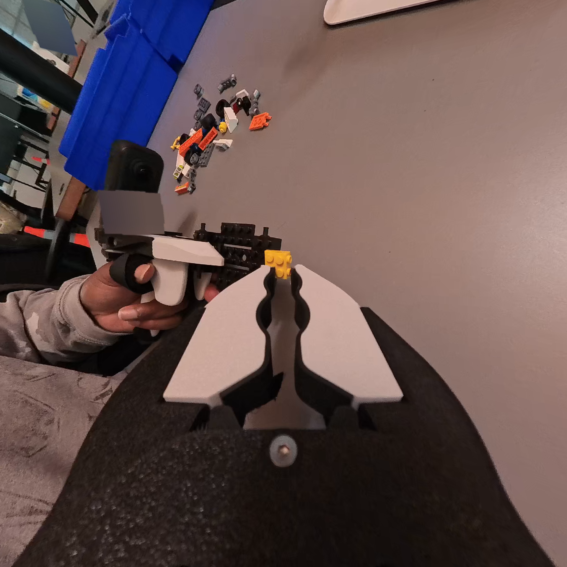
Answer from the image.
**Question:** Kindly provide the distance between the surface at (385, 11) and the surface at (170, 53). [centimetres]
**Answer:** I get 44.1 centimetres.

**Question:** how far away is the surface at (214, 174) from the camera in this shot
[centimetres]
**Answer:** The camera is 31.0 centimetres from the surface at (214, 174).

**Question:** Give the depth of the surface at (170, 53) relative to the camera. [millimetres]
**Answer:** 448 millimetres or so.

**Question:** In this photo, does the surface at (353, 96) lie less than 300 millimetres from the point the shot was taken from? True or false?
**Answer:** True

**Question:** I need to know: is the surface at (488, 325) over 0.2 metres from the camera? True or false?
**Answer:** False

